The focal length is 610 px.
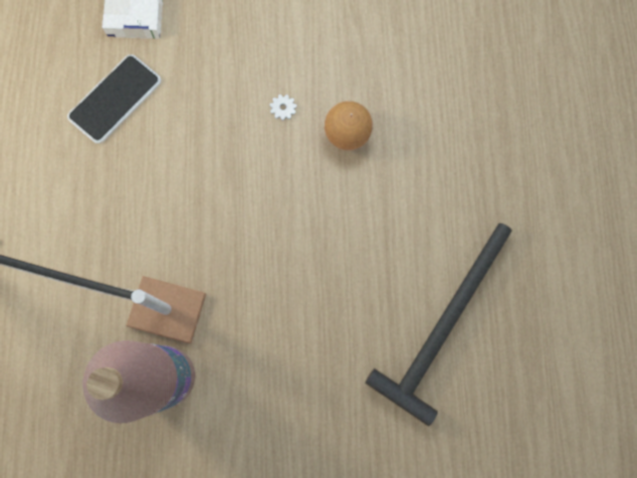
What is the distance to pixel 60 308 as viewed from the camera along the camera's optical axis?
900mm

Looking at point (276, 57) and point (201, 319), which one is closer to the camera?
point (201, 319)

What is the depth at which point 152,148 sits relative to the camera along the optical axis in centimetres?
95.7

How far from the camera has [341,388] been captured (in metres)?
0.898

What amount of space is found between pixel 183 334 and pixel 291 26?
1.744 feet

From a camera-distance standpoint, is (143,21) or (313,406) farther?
(143,21)

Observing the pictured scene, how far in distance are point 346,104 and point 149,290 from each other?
40.6 cm

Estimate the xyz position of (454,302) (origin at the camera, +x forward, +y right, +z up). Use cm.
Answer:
(91.0, 20.4, -9.5)

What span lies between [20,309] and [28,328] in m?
0.031

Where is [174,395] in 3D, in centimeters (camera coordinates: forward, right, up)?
(75.0, -17.8, -19.4)

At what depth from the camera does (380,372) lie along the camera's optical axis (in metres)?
0.887

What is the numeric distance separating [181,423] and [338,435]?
0.228 metres

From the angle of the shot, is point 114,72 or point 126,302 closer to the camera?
point 126,302

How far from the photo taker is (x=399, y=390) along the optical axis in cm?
87.7

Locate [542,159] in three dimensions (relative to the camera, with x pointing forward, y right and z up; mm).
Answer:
(989, 366, 129)

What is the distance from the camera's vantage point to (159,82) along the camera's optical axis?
0.974 meters

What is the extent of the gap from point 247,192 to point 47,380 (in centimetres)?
40.2

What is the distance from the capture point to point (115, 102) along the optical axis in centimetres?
96.1

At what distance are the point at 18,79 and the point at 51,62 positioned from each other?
58mm

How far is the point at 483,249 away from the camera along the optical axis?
3.069 ft

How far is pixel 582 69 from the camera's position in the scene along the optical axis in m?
1.026
